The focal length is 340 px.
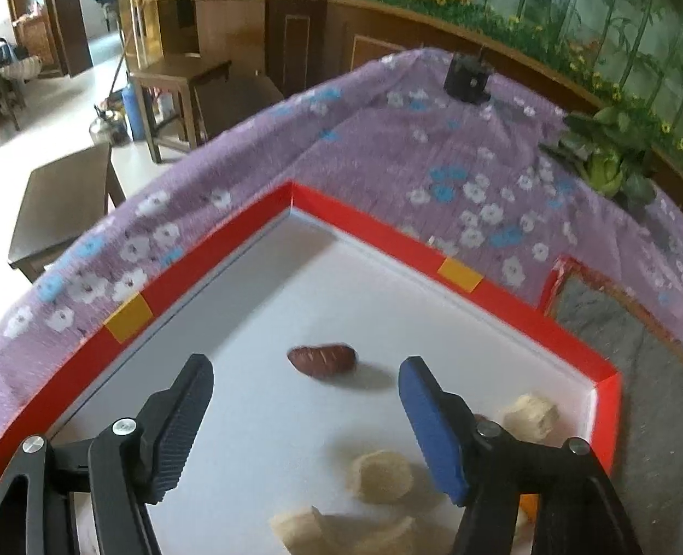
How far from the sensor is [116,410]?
131 millimetres

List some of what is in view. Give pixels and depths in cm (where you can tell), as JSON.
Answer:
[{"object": "potted plant", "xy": [604, 163]}, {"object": "black box", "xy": [468, 82], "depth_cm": 39.8}, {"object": "red-rimmed white tray", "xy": [364, 222], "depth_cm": 20.7}, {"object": "grey mat", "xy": [637, 339]}, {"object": "dark red date", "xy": [322, 360], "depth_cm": 15.7}]

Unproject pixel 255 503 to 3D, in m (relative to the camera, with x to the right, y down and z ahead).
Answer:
(-0.035, 0.099, 0.119)

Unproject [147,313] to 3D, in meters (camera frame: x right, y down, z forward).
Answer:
(-0.099, 0.018, 0.152)

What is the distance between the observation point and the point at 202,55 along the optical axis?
127.2 cm

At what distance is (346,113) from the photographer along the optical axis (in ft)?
1.086

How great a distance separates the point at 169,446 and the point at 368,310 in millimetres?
138

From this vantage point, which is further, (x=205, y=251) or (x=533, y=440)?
(x=205, y=251)

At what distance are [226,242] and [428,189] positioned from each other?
0.584ft

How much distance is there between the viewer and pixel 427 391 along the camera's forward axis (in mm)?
95

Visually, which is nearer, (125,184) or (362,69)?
(362,69)

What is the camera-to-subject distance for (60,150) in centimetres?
136.7

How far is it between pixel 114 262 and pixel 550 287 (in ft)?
1.038

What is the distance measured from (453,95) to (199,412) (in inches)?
19.60

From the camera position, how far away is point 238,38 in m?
1.147

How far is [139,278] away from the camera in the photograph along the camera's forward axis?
0.185 meters

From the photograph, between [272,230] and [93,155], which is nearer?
[272,230]

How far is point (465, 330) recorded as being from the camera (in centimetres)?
19.4
